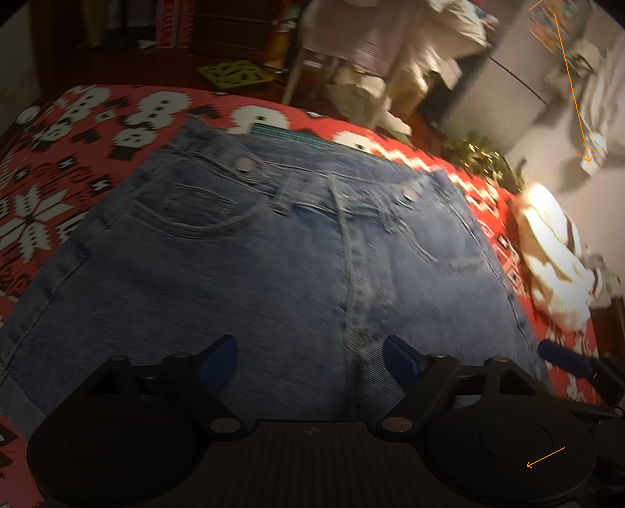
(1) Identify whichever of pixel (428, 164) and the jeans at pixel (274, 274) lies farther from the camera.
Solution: pixel (428, 164)
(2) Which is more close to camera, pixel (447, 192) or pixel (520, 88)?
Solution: pixel (447, 192)
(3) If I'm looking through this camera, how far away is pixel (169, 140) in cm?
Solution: 24.0
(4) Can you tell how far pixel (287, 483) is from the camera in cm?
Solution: 4.1
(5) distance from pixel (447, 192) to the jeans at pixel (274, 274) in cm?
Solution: 24.4
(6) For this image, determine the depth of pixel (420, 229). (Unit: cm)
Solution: 27.8
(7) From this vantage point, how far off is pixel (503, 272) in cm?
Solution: 29.5
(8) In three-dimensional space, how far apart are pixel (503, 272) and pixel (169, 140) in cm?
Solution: 39.6
